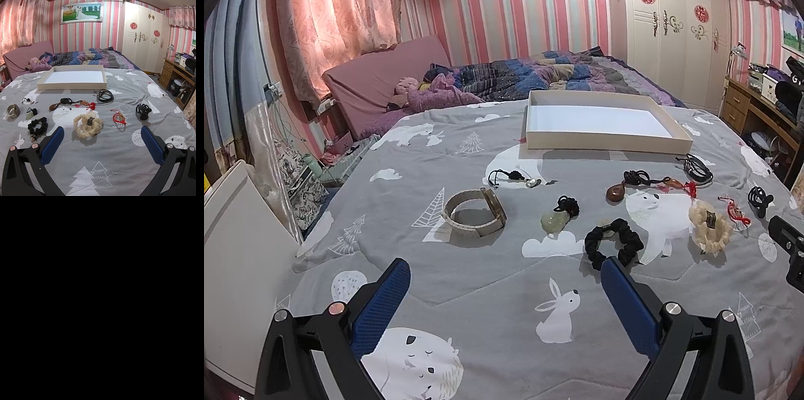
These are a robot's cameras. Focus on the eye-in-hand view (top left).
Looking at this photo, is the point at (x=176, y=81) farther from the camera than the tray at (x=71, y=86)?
Yep

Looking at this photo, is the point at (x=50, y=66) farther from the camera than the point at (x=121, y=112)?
Yep

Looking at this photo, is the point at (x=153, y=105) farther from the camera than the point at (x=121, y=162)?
Yep

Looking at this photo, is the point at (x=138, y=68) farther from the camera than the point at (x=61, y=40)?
Nope

